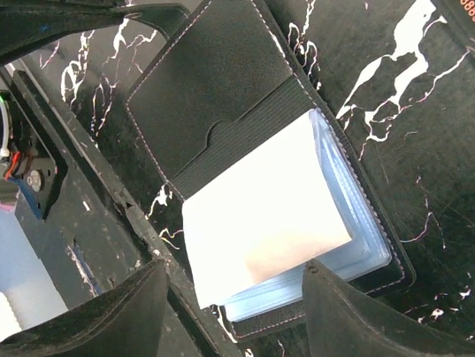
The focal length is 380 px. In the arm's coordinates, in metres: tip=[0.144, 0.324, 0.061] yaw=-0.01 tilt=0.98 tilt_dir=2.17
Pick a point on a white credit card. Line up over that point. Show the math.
White credit card: pixel (270, 204)
Spot straight below the gripper: (274, 253)
Gap right in the picture ≈ -0.005 m
Gap up in the picture ≈ 0.021 m
Picture right, in the arm's axes = (cos(yaw), sin(yaw)) = (cos(-0.01), sin(-0.01)) = (1.000, -0.010)
Picture up, in the arm's axes = (-sin(yaw), cos(yaw)) = (0.010, 1.000)
Move = gap right × picture right + gap up × picture up = -0.005 × (1.000, -0.010) + 0.021 × (0.010, 1.000) = (-0.005, 0.021) m
New position = tip + move = (0.144, 0.324) + (-0.005, 0.021) = (0.139, 0.345) m
Distance to move = √((-0.005)² + 0.021²) = 0.022 m
Already lined up (within 0.02 m)? 0.022 ≥ 0.02, so no
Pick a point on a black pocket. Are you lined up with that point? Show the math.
Black pocket: pixel (218, 97)
Spot straight below the gripper: (274, 253)
Gap right in the picture ≈ -0.046 m
Gap up in the picture ≈ 0.074 m
Picture right, in the arm's axes = (cos(yaw), sin(yaw)) = (cos(-0.01), sin(-0.01)) = (1.000, -0.010)
Picture up, in the arm's axes = (-sin(yaw), cos(yaw)) = (0.010, 1.000)
Move = gap right × picture right + gap up × picture up = -0.046 × (1.000, -0.010) + 0.074 × (0.010, 1.000) = (-0.045, 0.074) m
New position = tip + move = (0.144, 0.324) + (-0.045, 0.074) = (0.099, 0.398) m
Distance to move = √((-0.045)² + 0.074²) = 0.087 m
Lined up (within 0.02 m)? 0.087 ≥ 0.02, so no
